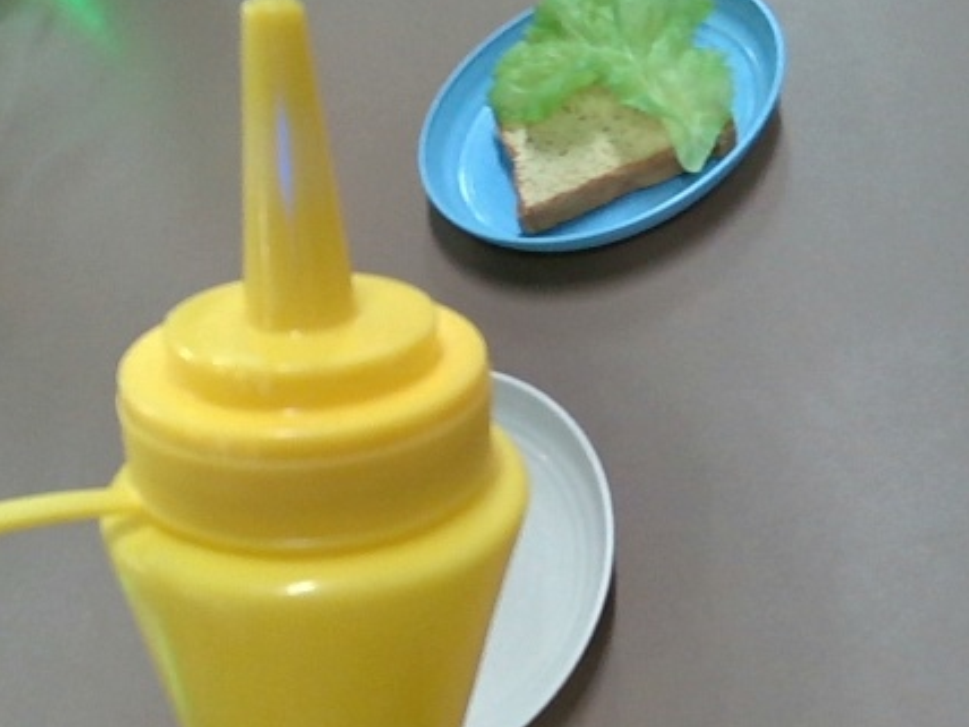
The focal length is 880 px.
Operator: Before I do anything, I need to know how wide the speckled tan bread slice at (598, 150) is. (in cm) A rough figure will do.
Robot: ~8 cm
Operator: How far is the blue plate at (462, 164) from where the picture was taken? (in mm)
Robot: ~508 mm
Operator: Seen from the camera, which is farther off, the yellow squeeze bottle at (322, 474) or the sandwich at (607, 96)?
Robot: the sandwich
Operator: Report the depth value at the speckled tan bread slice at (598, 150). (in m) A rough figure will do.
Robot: ~0.46 m
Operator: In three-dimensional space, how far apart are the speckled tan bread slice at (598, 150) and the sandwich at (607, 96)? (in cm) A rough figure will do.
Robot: ~4 cm
